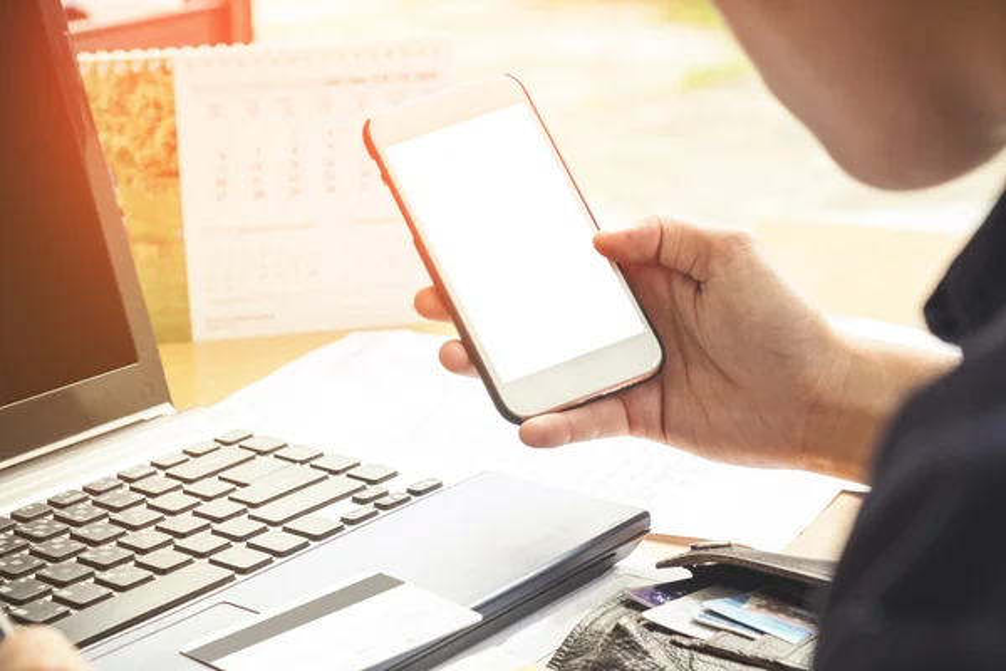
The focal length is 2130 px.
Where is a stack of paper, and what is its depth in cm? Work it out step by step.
Position in the image: (475, 436)
Opposite edges: (223, 401), (812, 517)
Size in the image = sqrt((812 - 223)^2 + (517 - 401)^2) = 600 px
True size ≈ 28.4 cm
Depth = focal length * true size / size in the image = 2130 * 28.4 / 600 = 100.8 cm
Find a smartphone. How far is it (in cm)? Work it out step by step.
Position in the image: (512, 247)
Opposite edges: (428, 96), (596, 398)
Size in the image = sqrt((596 - 428)^2 + (398 - 96)^2) = 346 px
True size ≈ 15.4 cm
Depth = focal length * true size / size in the image = 2130 * 15.4 / 346 = 94.8 cm
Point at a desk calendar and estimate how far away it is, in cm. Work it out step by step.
Position in the image: (262, 182)
Opposite edges: (91, 54), (413, 312)
Size in the image = sqrt((413 - 91)^2 + (312 - 54)^2) = 413 px
True size ≈ 22.4 cm
Depth = focal length * true size / size in the image = 2130 * 22.4 / 413 = 115.5 cm
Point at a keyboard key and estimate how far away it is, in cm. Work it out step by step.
Position in the image: (141, 603)
Opposite edges: (64, 633), (228, 571)
Size in the image = sqrt((228 - 64)^2 + (633 - 571)^2) = 175 px
True size ≈ 6.7 cm
Depth = focal length * true size / size in the image = 2130 * 6.7 / 175 = 81.5 cm
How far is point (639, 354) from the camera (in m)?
0.96
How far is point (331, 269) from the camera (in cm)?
117.5
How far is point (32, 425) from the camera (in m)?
0.94
